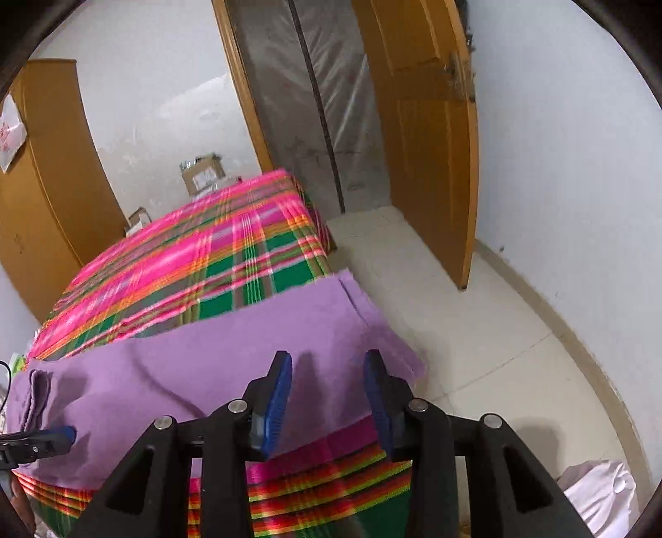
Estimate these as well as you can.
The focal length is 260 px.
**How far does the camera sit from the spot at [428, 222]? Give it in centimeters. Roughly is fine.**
126 centimeters from the camera.

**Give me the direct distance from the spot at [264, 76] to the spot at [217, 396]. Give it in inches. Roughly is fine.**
I'd say 69 inches.

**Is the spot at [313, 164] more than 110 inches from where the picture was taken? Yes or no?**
No

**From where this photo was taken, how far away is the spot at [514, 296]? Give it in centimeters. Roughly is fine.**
Roughly 95 centimeters from the viewpoint.

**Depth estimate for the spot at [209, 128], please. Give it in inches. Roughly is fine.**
Close to 42 inches.

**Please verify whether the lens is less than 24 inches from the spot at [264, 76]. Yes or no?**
No

